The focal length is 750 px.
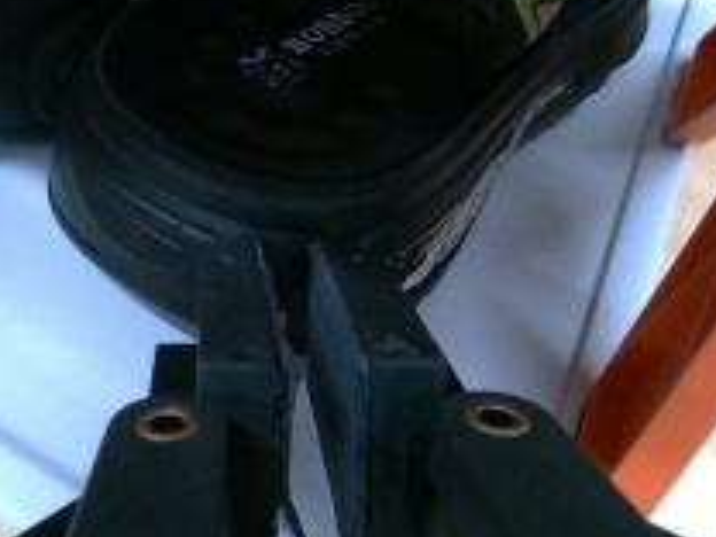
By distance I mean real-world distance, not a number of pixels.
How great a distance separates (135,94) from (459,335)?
0.243 ft

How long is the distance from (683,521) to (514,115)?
0.252 ft

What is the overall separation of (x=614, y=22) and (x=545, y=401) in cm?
7.6

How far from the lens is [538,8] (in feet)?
0.39

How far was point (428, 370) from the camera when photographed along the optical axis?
2.92 inches

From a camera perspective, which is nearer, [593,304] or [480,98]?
[480,98]

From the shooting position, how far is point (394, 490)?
0.254 ft

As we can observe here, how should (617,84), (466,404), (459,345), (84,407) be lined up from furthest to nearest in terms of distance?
1. (617,84)
2. (459,345)
3. (84,407)
4. (466,404)

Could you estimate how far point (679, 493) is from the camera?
0.479 feet

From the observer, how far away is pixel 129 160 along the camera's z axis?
95 mm

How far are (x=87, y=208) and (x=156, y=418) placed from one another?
1.82 inches

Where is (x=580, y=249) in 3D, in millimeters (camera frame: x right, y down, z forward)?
(44, -4, 163)

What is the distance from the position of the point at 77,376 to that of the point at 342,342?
6.1 cm

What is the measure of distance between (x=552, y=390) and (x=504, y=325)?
14mm

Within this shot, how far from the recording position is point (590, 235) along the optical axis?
16.6cm

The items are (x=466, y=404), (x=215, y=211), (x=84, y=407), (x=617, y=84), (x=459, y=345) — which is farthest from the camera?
(x=617, y=84)

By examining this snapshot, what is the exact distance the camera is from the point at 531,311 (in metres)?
0.15

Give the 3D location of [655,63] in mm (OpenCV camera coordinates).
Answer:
(75, -53, 207)

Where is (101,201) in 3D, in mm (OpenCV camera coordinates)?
(-35, -9, 99)

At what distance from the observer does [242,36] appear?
119mm

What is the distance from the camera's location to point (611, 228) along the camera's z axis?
16.8 cm

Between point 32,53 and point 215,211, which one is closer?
point 215,211

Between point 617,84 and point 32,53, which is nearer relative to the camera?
point 32,53
